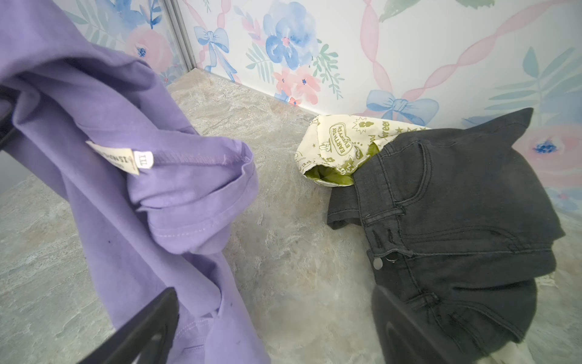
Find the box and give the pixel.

no box visible

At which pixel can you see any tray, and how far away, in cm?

not in frame

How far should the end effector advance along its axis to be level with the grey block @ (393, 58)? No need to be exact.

no grey block in view

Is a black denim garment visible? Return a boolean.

true

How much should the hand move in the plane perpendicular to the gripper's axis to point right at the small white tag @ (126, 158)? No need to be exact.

9 cm left, 4 cm up

